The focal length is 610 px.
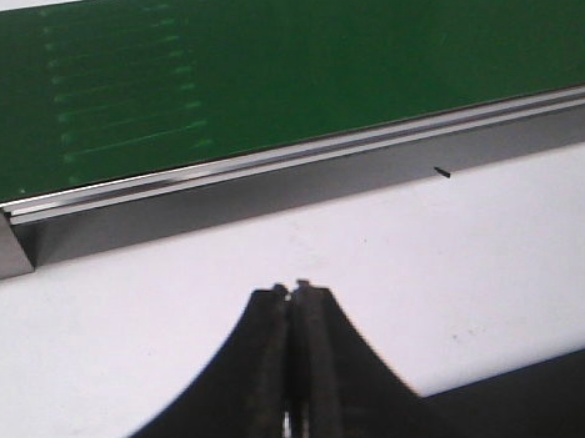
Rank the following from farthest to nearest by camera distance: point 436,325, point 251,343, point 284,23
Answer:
point 284,23 > point 436,325 > point 251,343

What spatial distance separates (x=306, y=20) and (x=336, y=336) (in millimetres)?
344

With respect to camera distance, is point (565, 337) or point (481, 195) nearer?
point (565, 337)

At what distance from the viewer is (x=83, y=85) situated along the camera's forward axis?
1.189 ft

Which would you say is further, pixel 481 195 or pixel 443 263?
pixel 481 195

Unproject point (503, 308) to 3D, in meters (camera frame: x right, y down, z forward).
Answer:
(0.130, 0.055, 0.384)

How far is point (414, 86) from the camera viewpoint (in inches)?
15.02

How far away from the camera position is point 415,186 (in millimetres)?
428

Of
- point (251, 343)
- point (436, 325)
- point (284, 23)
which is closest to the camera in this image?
point (251, 343)

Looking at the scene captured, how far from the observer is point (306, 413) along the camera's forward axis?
10.0 centimetres

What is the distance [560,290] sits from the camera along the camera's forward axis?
0.394m

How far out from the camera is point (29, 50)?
37.3cm

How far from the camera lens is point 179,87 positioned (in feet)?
1.203

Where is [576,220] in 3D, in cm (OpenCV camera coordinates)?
(19.4, 0.1, 42.3)

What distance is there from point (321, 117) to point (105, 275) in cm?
16.2

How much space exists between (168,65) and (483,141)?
235 millimetres

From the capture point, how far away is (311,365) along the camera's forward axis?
0.090 m

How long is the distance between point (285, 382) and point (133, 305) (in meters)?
0.287

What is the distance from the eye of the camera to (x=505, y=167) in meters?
0.443

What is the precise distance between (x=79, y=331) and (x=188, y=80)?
160mm

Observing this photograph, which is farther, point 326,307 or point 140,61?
point 140,61

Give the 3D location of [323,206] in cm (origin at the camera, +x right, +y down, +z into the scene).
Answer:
(2.1, -0.8, 41.4)
